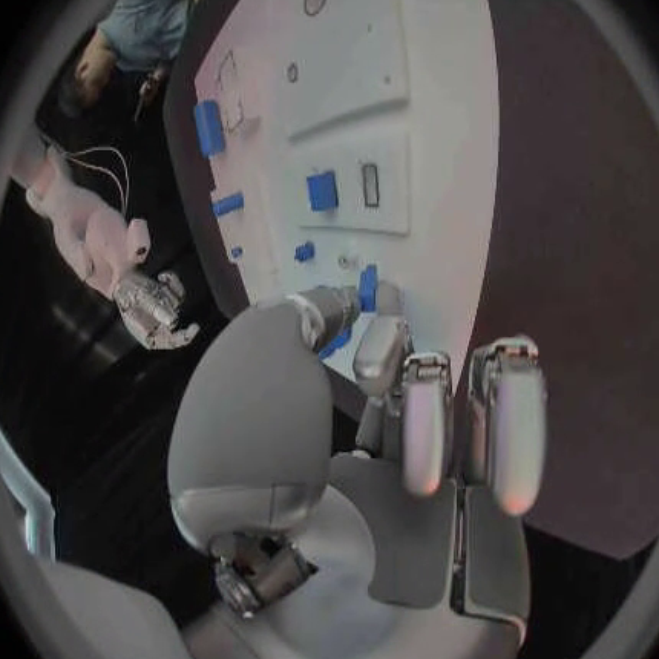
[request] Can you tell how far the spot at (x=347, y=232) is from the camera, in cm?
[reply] Approx. 16.9 centimetres.
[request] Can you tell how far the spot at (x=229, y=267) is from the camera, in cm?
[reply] Approx. 40.1 centimetres.
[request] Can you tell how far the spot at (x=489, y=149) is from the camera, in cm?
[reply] Approx. 7.4 centimetres.
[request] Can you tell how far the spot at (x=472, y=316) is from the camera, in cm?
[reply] Approx. 12.3 centimetres.
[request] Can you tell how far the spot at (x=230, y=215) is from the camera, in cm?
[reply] Approx. 28.1 centimetres.
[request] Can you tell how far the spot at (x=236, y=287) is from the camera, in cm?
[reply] Approx. 41.8 centimetres.
